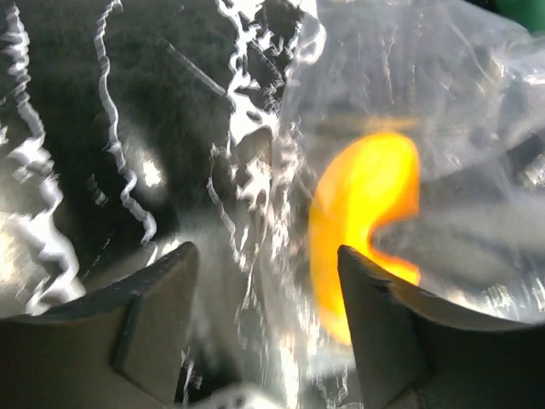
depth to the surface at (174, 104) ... 14 centimeters
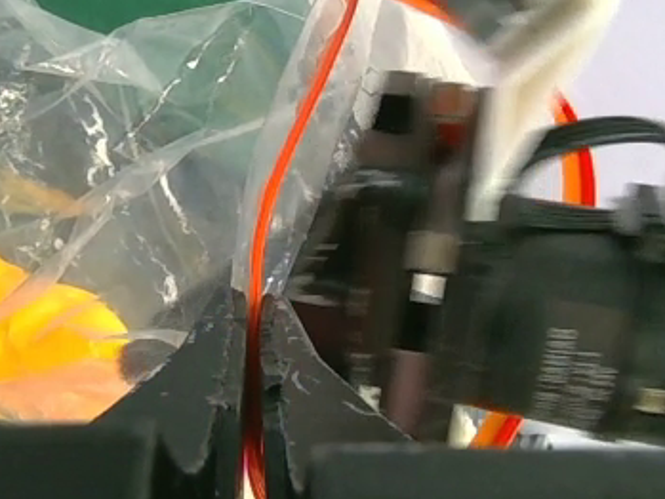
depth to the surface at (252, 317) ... 13 centimeters
